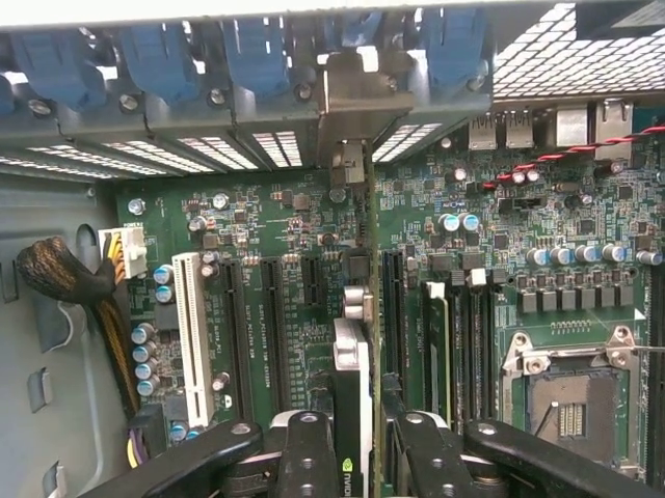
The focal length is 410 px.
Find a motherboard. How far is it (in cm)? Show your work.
Location: (515, 277)
Endpoints: (128, 292), (651, 310)
Span in pixels = sqrt((651 - 128)^2 + (310 - 292)^2) = 523 px
Actual span ≈ 27.8 cm
Depth = focal length * actual span / span in pixels = 410 * 27.8 / 523 = 21.8 cm
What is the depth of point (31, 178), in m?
0.155
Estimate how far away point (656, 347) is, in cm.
22.0
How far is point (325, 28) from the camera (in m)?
0.089
